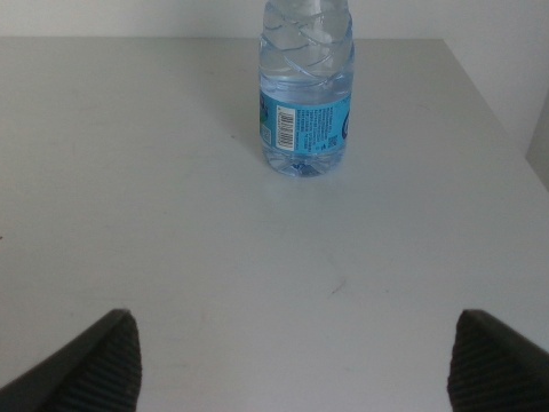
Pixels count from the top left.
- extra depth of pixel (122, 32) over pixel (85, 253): 28.5 cm
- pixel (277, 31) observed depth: 32.5 cm
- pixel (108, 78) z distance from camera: 50.8 cm
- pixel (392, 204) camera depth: 34.6 cm
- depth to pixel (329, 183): 36.6 cm
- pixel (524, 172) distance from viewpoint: 37.6 cm
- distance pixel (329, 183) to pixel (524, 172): 14.1 cm
